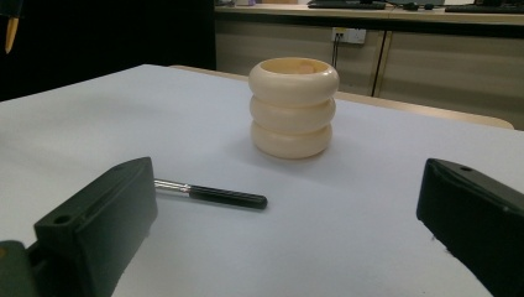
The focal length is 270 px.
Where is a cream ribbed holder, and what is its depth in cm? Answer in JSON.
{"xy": [293, 83], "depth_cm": 26.8}
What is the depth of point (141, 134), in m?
0.375
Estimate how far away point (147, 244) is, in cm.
21.3
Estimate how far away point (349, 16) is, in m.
1.088
